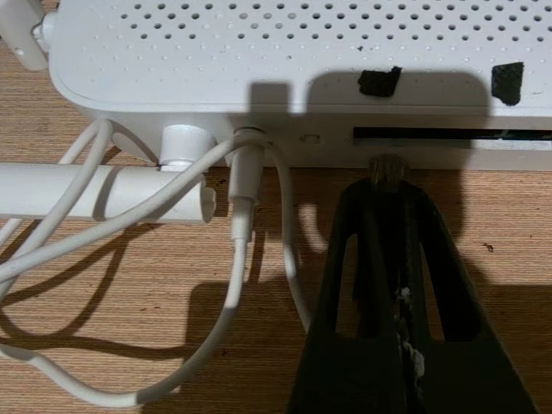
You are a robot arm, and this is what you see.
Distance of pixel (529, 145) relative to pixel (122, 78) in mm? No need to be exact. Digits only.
111
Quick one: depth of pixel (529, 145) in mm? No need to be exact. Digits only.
125
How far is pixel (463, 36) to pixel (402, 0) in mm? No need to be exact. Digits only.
19
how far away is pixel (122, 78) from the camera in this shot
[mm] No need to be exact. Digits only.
128
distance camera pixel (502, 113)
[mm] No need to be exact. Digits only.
109
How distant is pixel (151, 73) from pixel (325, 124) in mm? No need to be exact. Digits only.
46
